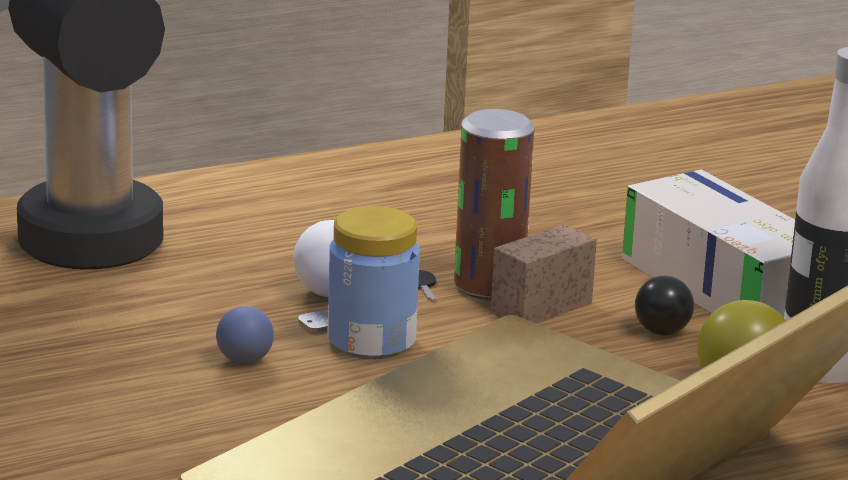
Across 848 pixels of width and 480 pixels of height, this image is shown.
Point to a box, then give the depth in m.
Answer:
(543, 274), 1.633 m

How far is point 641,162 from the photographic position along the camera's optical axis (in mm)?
1945

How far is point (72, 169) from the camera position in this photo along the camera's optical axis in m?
1.692

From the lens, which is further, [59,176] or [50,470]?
[59,176]

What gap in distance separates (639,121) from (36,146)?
222.8cm

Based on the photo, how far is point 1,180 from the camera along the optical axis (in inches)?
154.62

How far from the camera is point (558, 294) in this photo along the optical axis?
165.2 centimetres

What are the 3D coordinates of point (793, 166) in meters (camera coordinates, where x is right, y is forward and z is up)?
(0.317, 1.950, 0.063)

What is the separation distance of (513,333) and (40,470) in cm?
36.1

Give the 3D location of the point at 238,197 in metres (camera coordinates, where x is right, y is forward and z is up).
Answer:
(-0.150, 1.840, 0.034)

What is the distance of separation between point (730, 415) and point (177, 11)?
11.799 ft

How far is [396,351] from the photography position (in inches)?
62.29

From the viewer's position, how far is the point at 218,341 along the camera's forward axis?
5.116ft

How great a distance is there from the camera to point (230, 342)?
1.550 m

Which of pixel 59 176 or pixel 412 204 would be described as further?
pixel 412 204

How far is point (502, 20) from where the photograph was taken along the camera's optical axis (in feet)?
9.101

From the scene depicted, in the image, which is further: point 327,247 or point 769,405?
point 327,247

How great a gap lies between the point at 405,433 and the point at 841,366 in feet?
1.061
